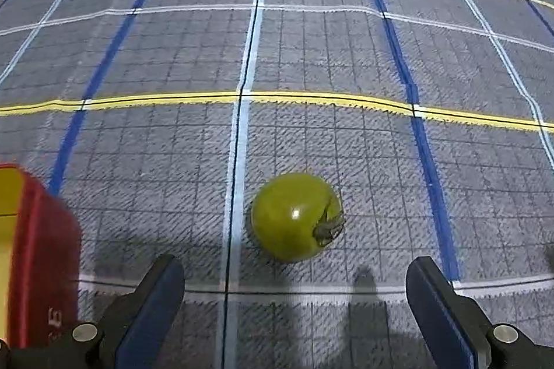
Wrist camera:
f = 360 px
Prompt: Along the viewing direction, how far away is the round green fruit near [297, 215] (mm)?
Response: 134 mm.

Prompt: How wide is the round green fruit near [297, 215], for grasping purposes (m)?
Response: 0.036 m.

